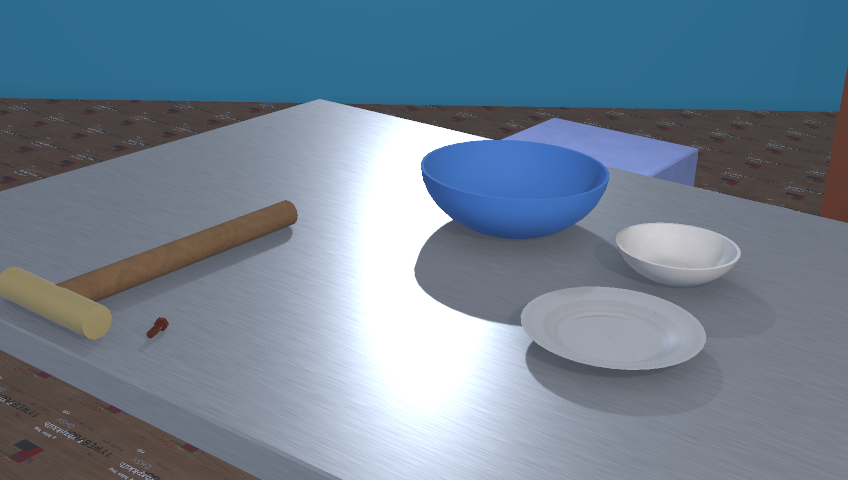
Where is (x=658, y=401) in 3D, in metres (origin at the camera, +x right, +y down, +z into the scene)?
(0.166, 0.114, 0.767)

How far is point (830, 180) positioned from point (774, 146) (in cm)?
94.5

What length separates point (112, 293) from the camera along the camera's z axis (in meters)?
0.883

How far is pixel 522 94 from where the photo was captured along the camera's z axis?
4.436 metres

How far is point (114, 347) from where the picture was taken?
812mm

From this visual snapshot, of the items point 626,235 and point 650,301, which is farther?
point 626,235

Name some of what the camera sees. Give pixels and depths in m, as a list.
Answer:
- plate (613, 328): 0.862 m

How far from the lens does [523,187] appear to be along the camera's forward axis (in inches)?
44.48

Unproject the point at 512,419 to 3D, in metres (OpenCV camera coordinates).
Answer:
(0.060, 0.122, 0.738)

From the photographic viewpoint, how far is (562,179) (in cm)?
111.7

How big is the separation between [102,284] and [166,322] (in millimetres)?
73

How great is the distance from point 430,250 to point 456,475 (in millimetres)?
360

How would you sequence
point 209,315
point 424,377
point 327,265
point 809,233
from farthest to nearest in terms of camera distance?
1. point 809,233
2. point 327,265
3. point 209,315
4. point 424,377

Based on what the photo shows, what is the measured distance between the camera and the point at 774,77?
4.481 m

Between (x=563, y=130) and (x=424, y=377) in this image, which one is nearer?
(x=424, y=377)

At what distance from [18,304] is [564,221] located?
47.8 centimetres

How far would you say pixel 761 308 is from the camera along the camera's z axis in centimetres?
91.6

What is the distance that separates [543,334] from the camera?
0.831 metres
